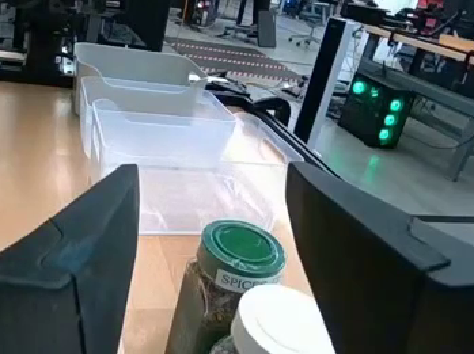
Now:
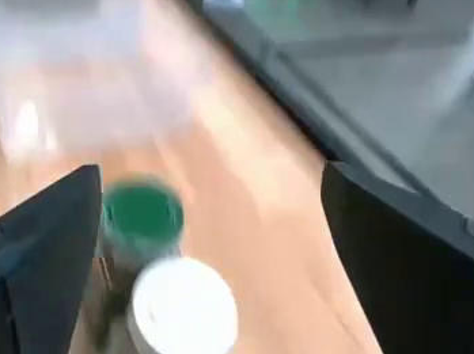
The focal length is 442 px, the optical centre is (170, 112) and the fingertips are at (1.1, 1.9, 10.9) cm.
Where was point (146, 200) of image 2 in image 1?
[247, 236]
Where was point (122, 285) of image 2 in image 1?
[224, 313]
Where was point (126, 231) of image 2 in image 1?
[231, 255]
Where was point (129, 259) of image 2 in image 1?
[232, 284]
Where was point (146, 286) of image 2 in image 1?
[251, 300]
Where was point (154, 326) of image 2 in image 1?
[261, 330]
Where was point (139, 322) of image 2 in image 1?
[246, 325]
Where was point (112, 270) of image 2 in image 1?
[213, 296]
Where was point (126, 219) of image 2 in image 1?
[230, 246]
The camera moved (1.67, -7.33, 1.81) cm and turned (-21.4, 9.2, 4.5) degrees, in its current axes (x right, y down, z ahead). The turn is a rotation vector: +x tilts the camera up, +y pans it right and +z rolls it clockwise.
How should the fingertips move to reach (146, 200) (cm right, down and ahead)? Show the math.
Match in image 1: (247, 236)
Lens distortion: small
Without the rotation = (247, 236) rotated by (21.4, -9.2, -4.5) degrees = (176, 64)
Disparity in y = 64 − 200 = -136 px
Pixels from centre = 64 − 112 = -48 px
Depth = (focal length × move down − pixels from centre × move ahead) ÷ disparity = (442 × (-7.33) − (-48) × 1.81) ÷ (-136) = (-3239.86 − (-86.88)) ÷ (-136) = -3152.98 ÷ (-136) = 23.2 cm
Right of the camera = (x − centre x) × depth ÷ focal length = (146 − 170) × 23.2 ÷ 442 = -1.3 cm
Down from the camera = (y − centre y) × depth ÷ focal length = (200 − 112) × 23.2 ÷ 442 = 4.6 cm
Offset = (right, down, depth) − fingertips = (-1.3, 4.6, 23.2) − (1.1, 1.9, 10.9) = (-2.4, 2.7, 12.3) cm
Would closing now pinch that exact spot? no
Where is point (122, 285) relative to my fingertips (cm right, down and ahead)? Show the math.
Match in image 1: (224, 313)
Lens distortion: small
Without the rotation = (224, 313) rotated by (21.4, -9.2, -4.5) degrees = (158, 133)
Disparity in y = 133 − 285 = -152 px
Pixels from centre = 133 − 112 = 21 px
Depth = (focal length × move down − pixels from centre × move ahead) ÷ disparity = (442 × (-7.33) − 21 × 1.81) ÷ (-152) = (-3239.86 − 38.01) ÷ (-152) = -3277.87 ÷ (-152) = 21.6 cm
Right of the camera = (x − centre x) × depth ÷ focal length = (122 − 170) × 21.6 ÷ 442 = -2.3 cm
Down from the camera = (y − centre y) × depth ÷ focal length = (285 − 112) × 21.6 ÷ 442 = 8.5 cm
Offset = (right, down, depth) − fingertips = (-2.3, 8.5, 21.6) − (1.1, 1.9, 10.9) = (-3.4, 6.6, 10.7) cm
Would closing now pinch that exact spot? no
